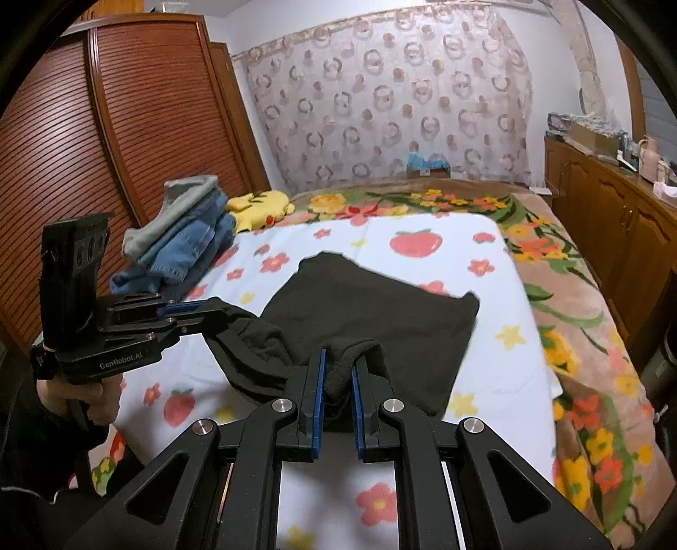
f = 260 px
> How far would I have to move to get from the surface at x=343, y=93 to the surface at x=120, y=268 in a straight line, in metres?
about 1.911 m
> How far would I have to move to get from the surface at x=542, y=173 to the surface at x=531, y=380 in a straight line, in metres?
about 2.209 m
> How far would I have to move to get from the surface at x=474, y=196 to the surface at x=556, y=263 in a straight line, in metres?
about 0.614 m
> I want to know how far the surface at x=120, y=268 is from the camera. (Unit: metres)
about 0.719 m
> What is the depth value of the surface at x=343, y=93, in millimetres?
about 1624 mm
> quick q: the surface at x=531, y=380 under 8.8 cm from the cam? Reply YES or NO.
NO
